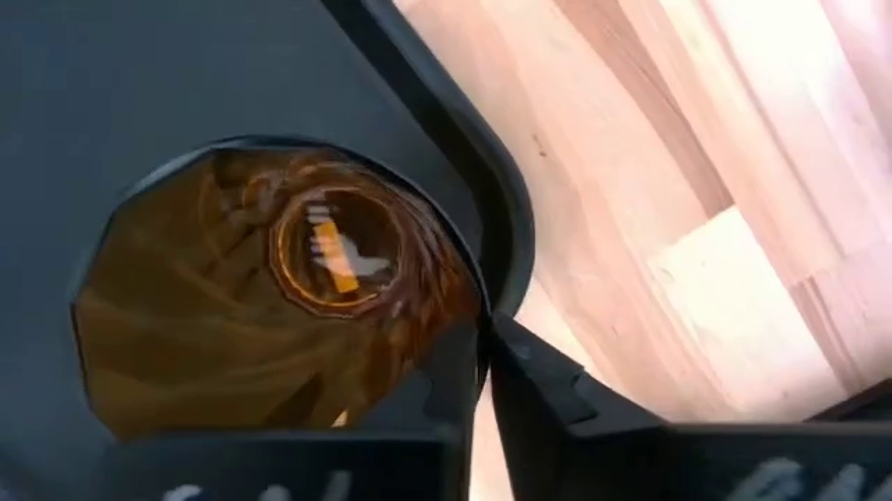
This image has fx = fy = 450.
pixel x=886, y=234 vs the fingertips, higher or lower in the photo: higher
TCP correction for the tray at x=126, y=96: left: 15.3 cm / up: 5.1 cm
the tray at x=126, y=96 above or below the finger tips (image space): above
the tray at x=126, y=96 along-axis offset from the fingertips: 11.7 cm
